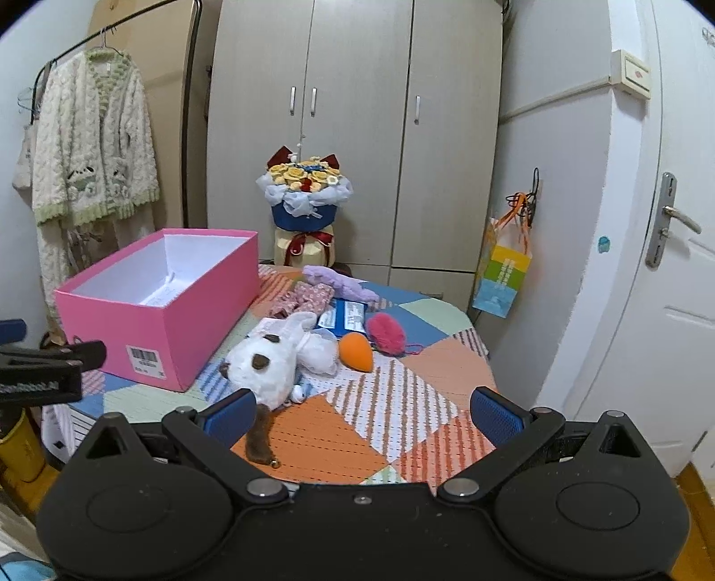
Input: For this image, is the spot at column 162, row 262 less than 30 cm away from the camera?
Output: no
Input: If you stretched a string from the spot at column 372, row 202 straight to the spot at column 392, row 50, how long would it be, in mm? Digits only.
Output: 578
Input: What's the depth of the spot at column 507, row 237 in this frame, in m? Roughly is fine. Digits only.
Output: 0.83
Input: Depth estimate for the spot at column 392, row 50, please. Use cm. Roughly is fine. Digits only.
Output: 88
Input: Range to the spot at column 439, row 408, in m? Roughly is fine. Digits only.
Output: 0.36
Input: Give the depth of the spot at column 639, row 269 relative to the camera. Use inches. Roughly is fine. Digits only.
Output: 22
